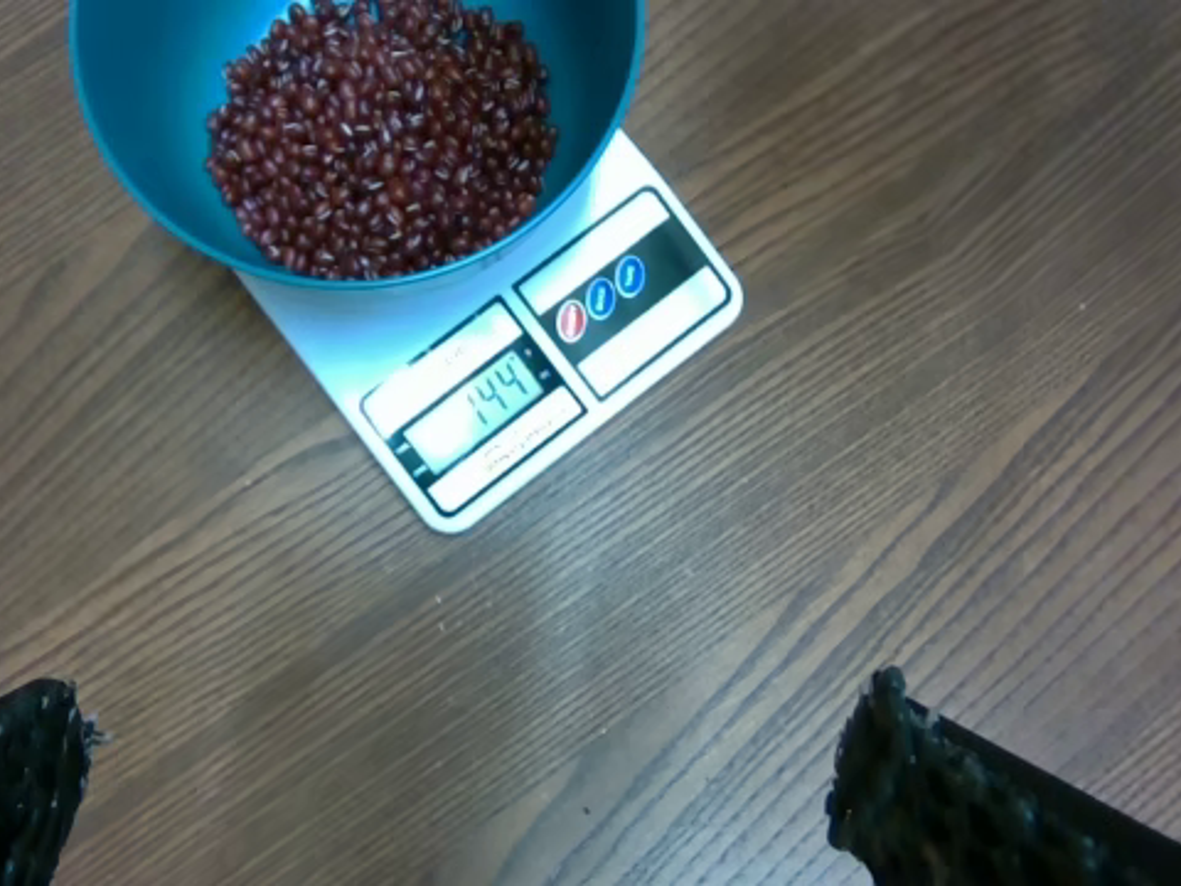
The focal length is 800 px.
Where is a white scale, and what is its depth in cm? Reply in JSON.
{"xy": [476, 367], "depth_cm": 30.1}
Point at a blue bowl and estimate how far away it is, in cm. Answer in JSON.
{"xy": [153, 47], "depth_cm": 26.1}
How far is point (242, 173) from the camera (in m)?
0.28
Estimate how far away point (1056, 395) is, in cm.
32.0
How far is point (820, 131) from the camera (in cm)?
33.3
